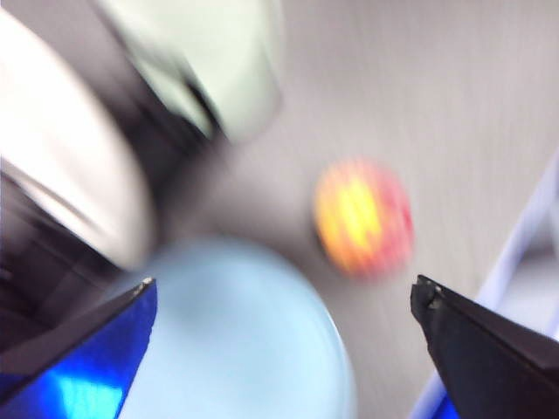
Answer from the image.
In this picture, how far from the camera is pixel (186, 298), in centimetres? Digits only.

34.4

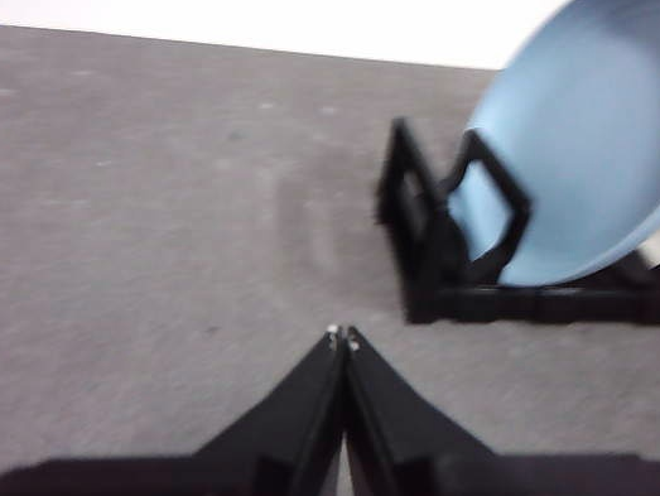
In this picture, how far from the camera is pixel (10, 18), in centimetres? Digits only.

68.0

